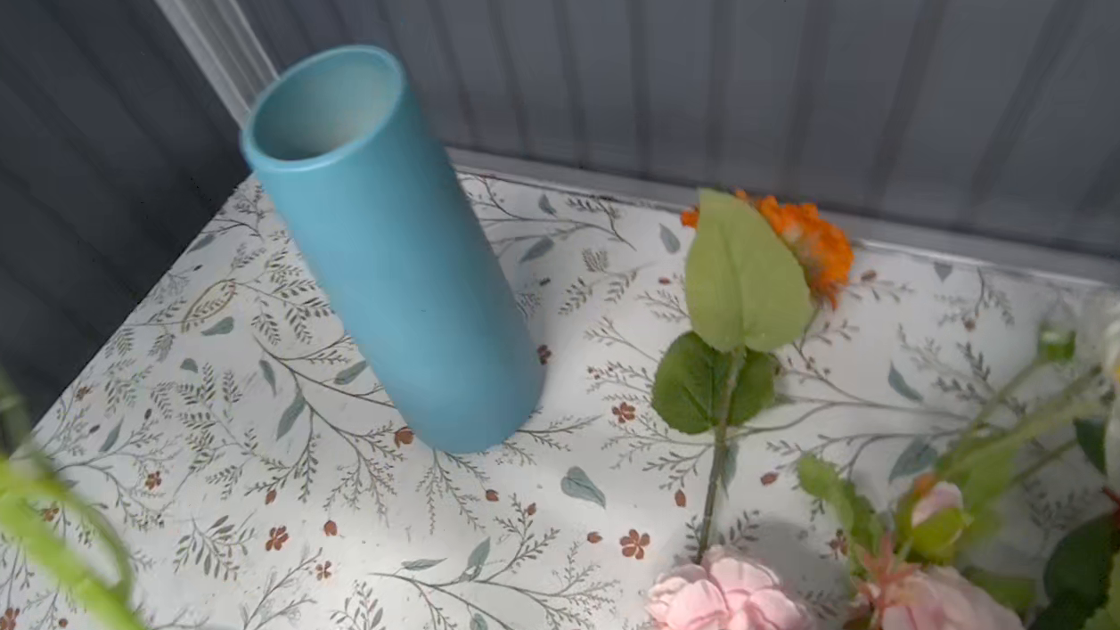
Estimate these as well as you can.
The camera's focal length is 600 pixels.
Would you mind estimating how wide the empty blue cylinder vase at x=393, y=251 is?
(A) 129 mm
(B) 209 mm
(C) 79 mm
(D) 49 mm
(C) 79 mm

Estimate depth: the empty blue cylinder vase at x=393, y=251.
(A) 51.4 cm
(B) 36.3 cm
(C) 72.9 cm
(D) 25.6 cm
(D) 25.6 cm

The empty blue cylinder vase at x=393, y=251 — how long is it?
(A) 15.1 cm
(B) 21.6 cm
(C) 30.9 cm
(B) 21.6 cm

